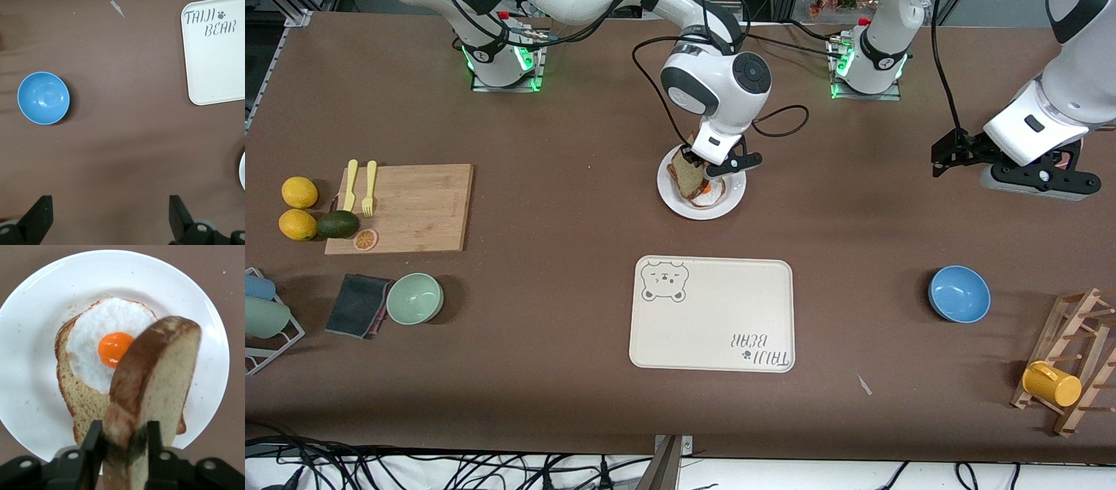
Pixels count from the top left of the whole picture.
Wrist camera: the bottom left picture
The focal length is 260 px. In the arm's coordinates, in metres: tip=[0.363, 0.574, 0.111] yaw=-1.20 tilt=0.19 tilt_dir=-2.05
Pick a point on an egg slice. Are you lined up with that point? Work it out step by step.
Egg slice: at (103, 364)
Where the gripper would land: (127, 437)
Error right in the image ≈ -0.015 m
Error up in the image ≈ 0.017 m
Image right, in the arm's axes = (cos(yaw), sin(yaw)) = (cos(-1.20), sin(-1.20)) = (0.362, -0.932)
Image up, in the arm's axes = (-sin(yaw), cos(yaw)) = (0.932, 0.362)
Move = error right × image right + error up × image up = -0.015 × (0.362, -0.932) + 0.017 × (0.932, 0.362) = (0.010, 0.020) m
Target = tip + move = (0.363, 0.574) + (0.010, 0.020) = (0.373, 0.594) m
Length of the move = √(0.010² + 0.020²) = 0.022 m
Lined up (within 0.02 m)? 0.022 ≥ 0.02, so no
